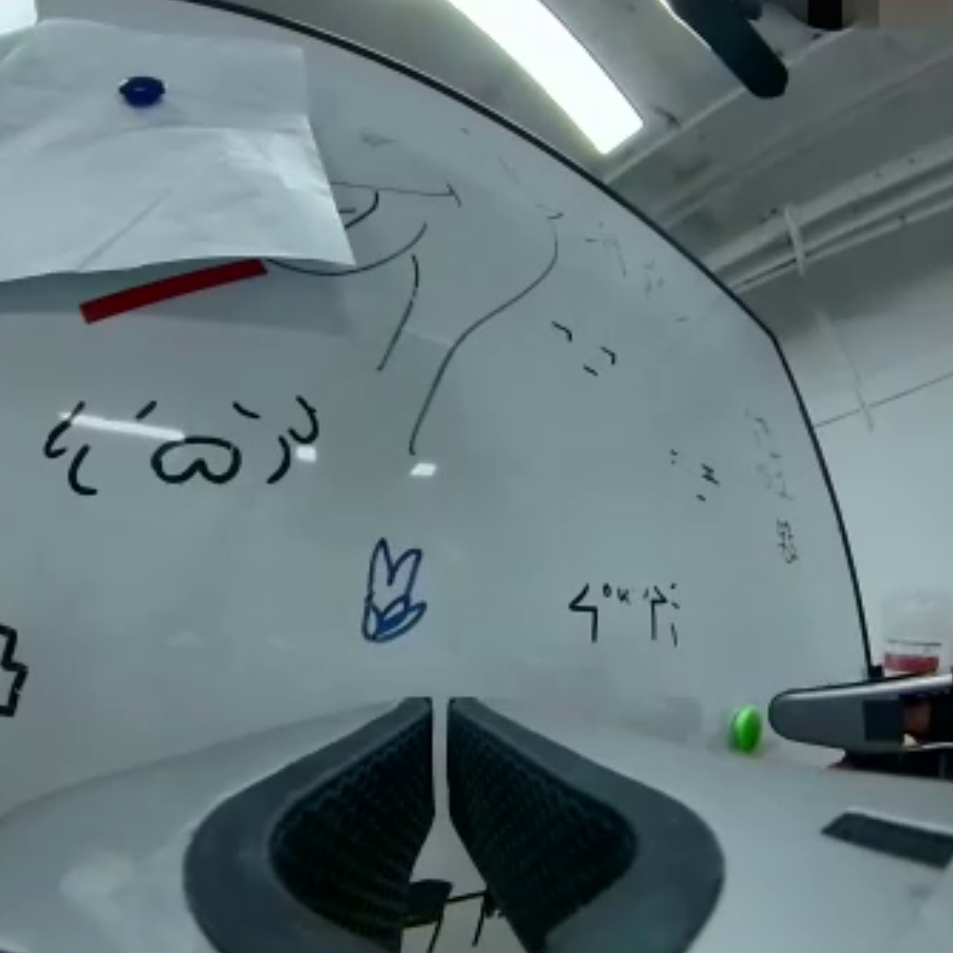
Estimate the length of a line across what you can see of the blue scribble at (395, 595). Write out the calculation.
Actual size ≈ 3.1 cm
Opposite edges: (390, 641), (401, 556)
Size in the image = sqrt((401 - 390)^2 + (641 - 556)^2) = 86 px
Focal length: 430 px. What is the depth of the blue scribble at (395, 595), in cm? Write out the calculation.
Distance from the camera = focal length * actual size / size in the image = 430 * 3.1 / 86 = 15.5 cm
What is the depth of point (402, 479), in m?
0.17
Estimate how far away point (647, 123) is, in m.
1.14
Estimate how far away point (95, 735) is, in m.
0.10
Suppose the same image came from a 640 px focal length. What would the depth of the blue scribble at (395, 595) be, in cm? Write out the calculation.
Distance from the camera = focal length * actual size / size in the image = 640 * 3.1 / 86 = 23.1 cm
